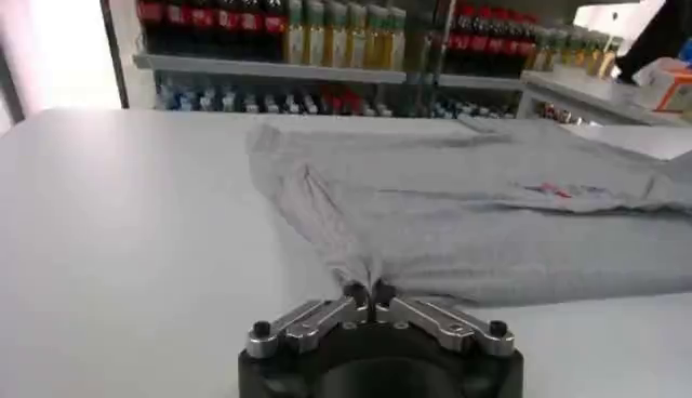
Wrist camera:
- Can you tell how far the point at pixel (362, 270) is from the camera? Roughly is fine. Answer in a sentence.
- The camera sees the point at pixel (362, 270) at a depth of 223 millimetres.
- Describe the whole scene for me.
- A black and silver gripper is at the bottom of the view, pinching or touching a grey piece of clothing spread on a white table. Behind the table are shelves stocked with rows of bottles, some dark with red labels and some yellowish. There's a bright area on the left and an orange and white item on a surface at the right.
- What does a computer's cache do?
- It keeps frequently used data close at hand so it can be accessed faster.
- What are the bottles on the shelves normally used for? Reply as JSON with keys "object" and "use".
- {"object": "bottles", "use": "holding drinks"}
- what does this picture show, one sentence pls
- A robot gripper at the edge of a grey garment lying on a white table, with shelves of bottled drinks in the background.
